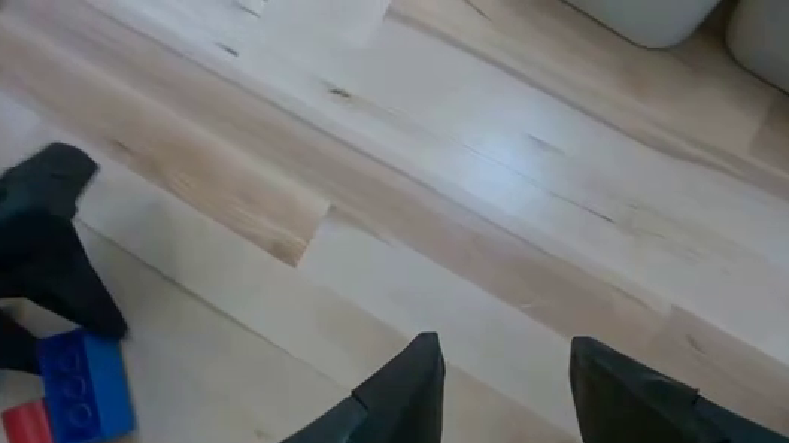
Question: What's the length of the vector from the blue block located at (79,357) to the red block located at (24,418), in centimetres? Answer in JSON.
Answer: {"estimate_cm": 4.4}

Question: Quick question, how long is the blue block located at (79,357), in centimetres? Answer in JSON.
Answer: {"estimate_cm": 6.4}

